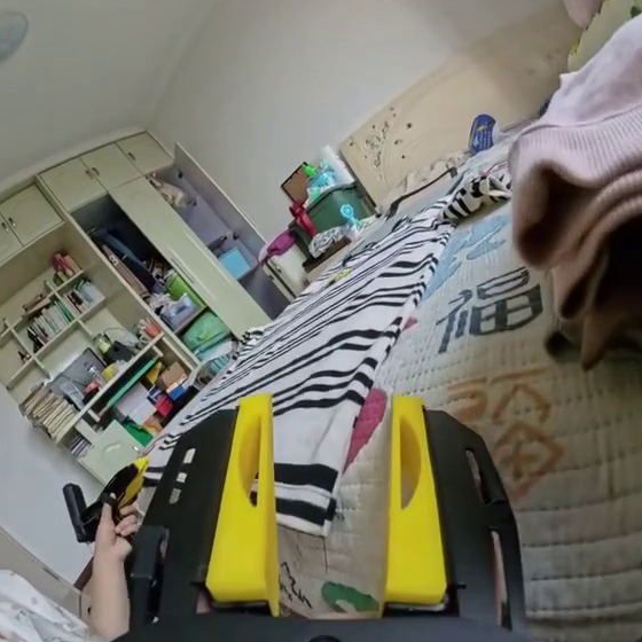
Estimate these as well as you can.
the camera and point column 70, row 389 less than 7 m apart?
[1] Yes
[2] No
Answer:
1
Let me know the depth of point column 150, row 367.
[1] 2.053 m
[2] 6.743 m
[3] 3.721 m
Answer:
3
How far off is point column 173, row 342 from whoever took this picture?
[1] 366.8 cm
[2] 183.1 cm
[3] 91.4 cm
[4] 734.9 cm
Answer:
1
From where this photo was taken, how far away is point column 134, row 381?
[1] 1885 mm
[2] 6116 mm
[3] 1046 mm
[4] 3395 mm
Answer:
4
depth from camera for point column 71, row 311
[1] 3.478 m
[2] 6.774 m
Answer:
1
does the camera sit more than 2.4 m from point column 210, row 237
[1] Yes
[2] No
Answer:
1
